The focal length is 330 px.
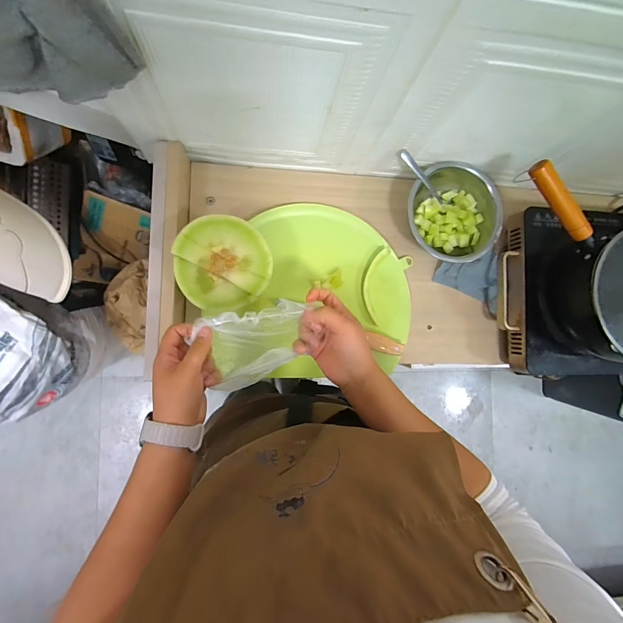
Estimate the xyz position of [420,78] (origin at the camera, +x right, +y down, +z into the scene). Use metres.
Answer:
(0.119, -0.254, 0.356)

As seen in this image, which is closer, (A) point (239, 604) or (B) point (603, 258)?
(A) point (239, 604)

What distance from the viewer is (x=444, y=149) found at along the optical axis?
51.7 centimetres

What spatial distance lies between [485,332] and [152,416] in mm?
559

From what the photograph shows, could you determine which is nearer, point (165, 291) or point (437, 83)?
point (437, 83)

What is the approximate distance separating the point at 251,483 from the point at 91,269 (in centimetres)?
105.3

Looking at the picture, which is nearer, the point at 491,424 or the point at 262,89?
the point at 262,89

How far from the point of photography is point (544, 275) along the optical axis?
21.22 inches

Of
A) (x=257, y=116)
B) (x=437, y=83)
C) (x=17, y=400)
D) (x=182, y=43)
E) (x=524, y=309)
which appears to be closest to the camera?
(x=182, y=43)

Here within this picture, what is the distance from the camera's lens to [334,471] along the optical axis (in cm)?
24.7

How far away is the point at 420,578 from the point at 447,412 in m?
1.413

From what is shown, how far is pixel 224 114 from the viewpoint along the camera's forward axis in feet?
1.418

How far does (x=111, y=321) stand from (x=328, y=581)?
106.8 cm

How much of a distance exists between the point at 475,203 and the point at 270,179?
0.367 metres

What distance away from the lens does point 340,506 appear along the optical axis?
22.1 centimetres

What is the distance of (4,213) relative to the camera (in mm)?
378

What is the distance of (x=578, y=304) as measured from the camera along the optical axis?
0.516 meters

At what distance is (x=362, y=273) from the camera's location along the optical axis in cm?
56.1

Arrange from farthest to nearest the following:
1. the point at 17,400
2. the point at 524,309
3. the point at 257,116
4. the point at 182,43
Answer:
1. the point at 17,400
2. the point at 524,309
3. the point at 257,116
4. the point at 182,43

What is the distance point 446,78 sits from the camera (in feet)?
1.179

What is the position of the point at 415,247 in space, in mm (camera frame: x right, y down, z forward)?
(186, -115, 583)

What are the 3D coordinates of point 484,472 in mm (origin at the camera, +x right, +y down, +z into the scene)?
(189, 176, 357)

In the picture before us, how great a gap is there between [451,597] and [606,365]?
0.536 metres
